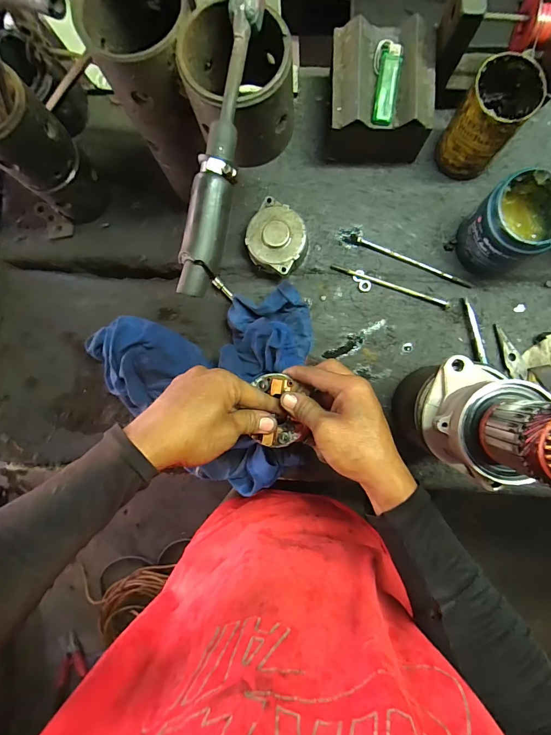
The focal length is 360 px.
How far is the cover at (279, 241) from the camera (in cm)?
47.7
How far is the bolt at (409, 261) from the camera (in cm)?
49.0
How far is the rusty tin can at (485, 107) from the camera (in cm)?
43.8
